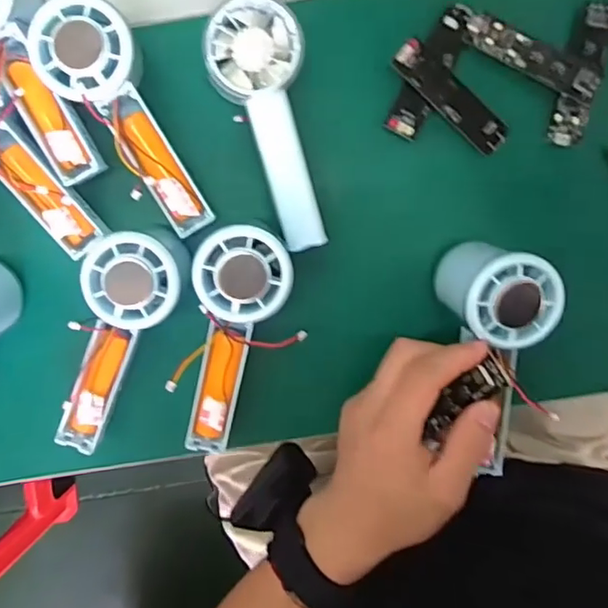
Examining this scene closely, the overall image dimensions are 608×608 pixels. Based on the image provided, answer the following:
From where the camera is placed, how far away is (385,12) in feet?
1.317

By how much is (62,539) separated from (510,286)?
1451 millimetres

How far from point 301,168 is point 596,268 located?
22.3 cm

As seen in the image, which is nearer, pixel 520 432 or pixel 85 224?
pixel 85 224

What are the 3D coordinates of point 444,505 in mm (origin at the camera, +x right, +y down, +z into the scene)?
(77, 112, 327)

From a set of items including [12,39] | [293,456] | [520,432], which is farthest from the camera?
[520,432]

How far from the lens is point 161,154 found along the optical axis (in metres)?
0.328

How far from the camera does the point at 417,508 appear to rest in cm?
33.0

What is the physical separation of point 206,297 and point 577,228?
0.261 metres

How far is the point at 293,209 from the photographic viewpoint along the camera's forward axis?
1.121ft

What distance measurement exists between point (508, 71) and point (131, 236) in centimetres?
26.7

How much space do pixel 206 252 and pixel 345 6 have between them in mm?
226

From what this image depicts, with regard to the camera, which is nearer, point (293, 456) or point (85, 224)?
point (85, 224)

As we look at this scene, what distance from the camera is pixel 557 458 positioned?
0.528 metres

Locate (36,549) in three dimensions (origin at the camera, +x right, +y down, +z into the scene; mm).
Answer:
(-687, 626, 1399)

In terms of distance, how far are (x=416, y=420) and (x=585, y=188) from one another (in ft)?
0.664

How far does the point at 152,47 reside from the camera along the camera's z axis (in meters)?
0.346

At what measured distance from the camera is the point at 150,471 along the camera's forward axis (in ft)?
4.141

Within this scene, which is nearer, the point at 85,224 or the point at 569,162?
the point at 85,224

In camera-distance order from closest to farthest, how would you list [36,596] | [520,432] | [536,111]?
[536,111], [520,432], [36,596]

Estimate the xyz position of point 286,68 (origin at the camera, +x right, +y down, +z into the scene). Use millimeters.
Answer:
(-11, -137, 311)

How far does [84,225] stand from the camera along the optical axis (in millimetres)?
335

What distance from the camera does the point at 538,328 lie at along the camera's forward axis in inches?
13.30
